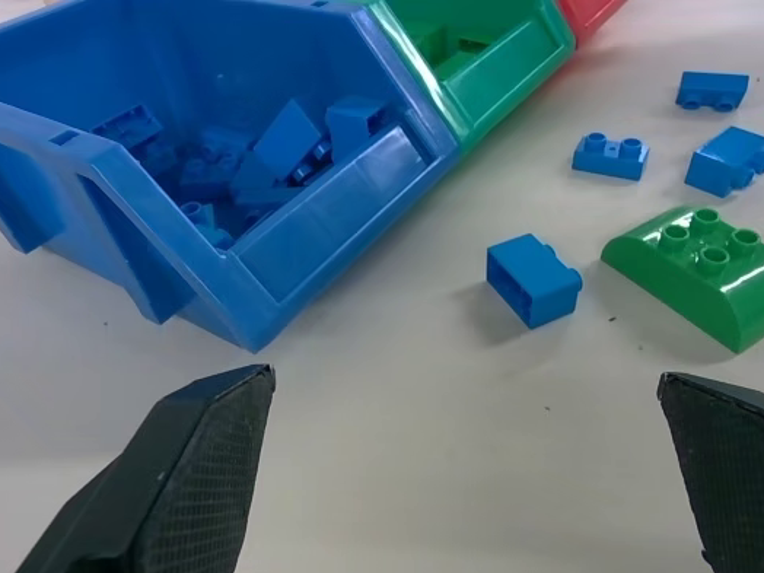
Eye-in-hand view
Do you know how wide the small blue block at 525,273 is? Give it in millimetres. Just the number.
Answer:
23
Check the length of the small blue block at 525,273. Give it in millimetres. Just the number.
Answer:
34
